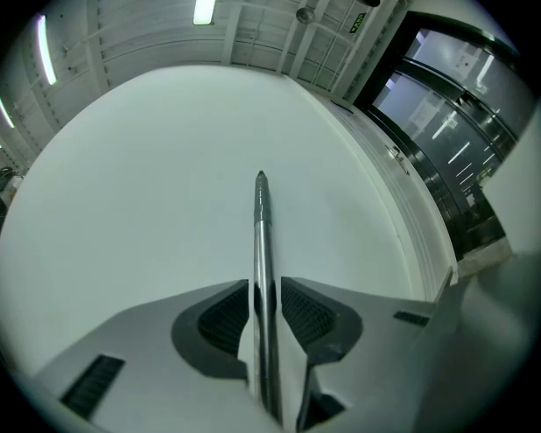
Which is more close to camera, point (307, 261) or point (250, 172)?
Point (307, 261).

Point (258, 118) — depth?
~0.334 metres.

Let me know whether point (256, 136) is farther from the camera than 0.7 metres.
No.

By how much does the camera's distance to point (328, 146) exceed its distance to point (370, 237)?
~0.134 metres.

